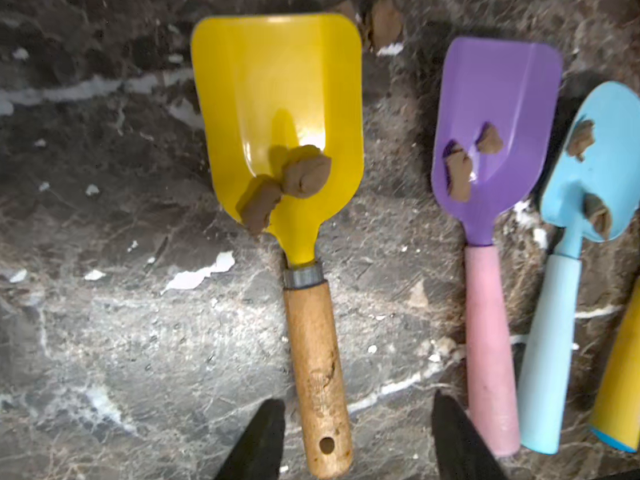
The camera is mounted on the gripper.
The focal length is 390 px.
Question: Cutting a strip off one side of this photo to lose the purple pointed hand trowel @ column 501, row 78 but keep the brown wooden handle, which side should I cut, right or left?
[A] left [B] right
Answer: [B]

Question: If every pixel's x is replaced by image width minus x, does the purple pointed hand trowel then sit to the right or left of the brown wooden handle?
[A] right [B] left
Answer: [B]

